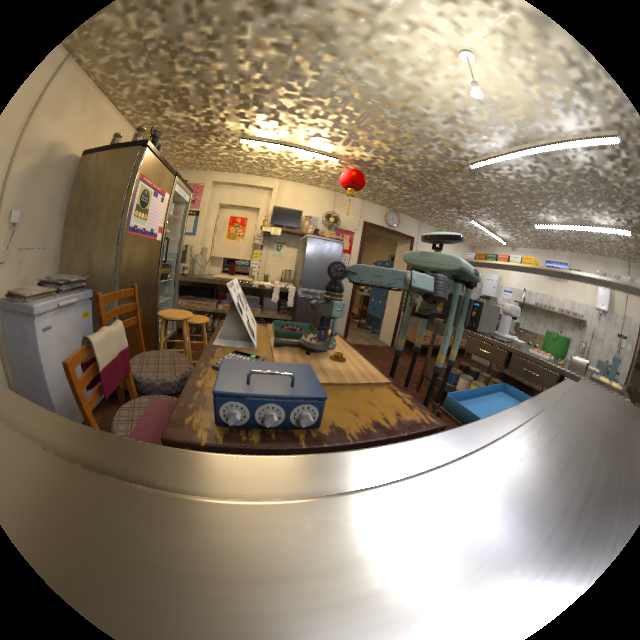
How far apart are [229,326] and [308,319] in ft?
6.61

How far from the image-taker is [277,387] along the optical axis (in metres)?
0.49

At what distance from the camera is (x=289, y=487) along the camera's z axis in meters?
0.08

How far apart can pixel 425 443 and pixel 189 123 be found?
9.046ft

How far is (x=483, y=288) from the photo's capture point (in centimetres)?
391.2

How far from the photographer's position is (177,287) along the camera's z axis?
91.70 inches

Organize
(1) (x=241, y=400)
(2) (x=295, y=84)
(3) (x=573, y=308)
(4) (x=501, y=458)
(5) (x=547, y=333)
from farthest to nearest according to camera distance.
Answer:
1. (3) (x=573, y=308)
2. (5) (x=547, y=333)
3. (2) (x=295, y=84)
4. (1) (x=241, y=400)
5. (4) (x=501, y=458)

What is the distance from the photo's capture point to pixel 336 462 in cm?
9.8

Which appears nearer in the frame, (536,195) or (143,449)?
(143,449)

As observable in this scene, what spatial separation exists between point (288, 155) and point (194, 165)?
1500 mm

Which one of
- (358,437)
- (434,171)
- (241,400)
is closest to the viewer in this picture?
(241,400)

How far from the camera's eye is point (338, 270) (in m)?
0.72

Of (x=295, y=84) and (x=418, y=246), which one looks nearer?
(x=295, y=84)

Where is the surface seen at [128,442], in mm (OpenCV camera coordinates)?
(-92, 59, 71)

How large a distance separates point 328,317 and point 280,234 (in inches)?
110.92

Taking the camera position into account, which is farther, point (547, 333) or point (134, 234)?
point (547, 333)

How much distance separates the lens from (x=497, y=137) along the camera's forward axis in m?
0.97

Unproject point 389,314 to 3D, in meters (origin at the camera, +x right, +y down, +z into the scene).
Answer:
(1.375, -0.109, 4.391)

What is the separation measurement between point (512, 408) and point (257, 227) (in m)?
3.65

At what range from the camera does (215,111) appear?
128.5cm

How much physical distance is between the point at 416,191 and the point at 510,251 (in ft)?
8.72

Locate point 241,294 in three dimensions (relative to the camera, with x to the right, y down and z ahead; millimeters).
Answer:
(-424, -138, 1183)

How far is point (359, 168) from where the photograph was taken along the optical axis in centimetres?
233.2
